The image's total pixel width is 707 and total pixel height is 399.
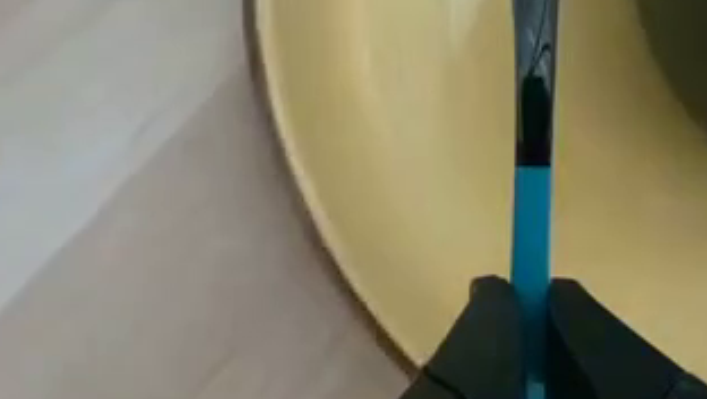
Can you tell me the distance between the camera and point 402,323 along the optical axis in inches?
6.49

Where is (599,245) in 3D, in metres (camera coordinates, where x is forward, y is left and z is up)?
(0.186, -0.065, -0.012)

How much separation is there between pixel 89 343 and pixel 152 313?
0.014 m

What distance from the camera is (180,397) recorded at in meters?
0.171

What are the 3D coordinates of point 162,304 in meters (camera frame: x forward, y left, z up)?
(0.174, 0.042, -0.024)

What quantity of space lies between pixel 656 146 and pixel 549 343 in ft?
0.412

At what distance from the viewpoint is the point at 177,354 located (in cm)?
17.2

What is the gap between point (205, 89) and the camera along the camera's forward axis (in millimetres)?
183

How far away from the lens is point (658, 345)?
184mm

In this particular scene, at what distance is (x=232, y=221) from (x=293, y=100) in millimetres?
32

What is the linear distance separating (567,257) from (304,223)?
67 millimetres

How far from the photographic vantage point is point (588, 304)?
0.092 metres

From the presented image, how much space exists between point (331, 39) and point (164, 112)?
0.043 meters

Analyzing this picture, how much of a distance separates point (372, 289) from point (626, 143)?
0.082 meters

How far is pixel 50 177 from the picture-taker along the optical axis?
0.573 ft

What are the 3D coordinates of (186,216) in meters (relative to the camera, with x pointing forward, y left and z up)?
(0.177, 0.038, -0.004)

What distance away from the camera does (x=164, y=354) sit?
172 millimetres

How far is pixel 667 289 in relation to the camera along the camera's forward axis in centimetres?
18.6
